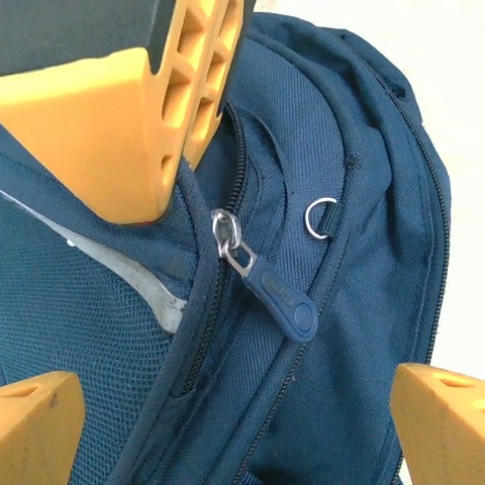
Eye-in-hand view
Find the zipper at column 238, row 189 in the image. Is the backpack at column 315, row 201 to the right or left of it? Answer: right
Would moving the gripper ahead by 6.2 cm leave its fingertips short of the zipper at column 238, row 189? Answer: nope
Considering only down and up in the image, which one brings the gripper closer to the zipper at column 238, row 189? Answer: up
